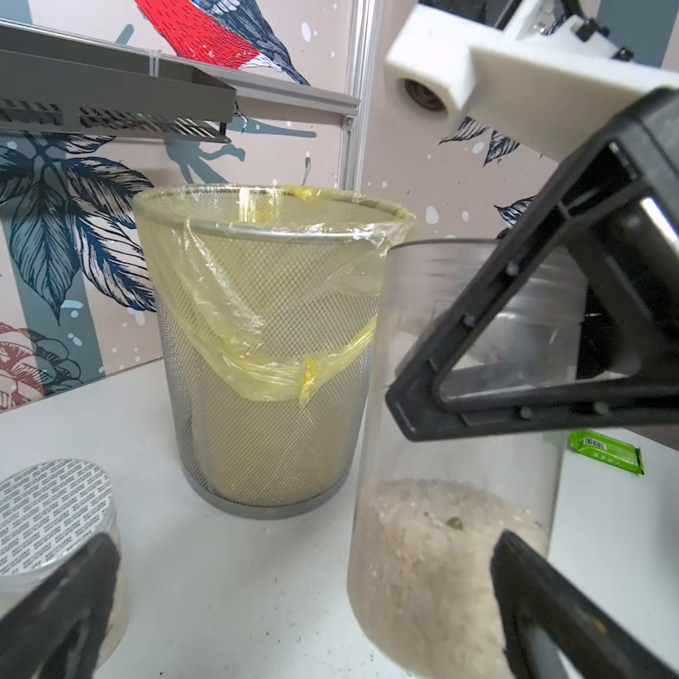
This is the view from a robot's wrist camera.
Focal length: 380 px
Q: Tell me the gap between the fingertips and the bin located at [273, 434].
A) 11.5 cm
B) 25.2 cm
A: B
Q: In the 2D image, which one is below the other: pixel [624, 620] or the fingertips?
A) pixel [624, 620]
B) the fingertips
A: A
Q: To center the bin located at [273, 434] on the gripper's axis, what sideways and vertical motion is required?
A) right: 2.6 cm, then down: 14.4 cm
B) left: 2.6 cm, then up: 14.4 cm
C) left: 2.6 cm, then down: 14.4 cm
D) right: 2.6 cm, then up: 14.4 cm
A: C
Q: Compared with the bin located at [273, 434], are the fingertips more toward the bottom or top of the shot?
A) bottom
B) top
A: A
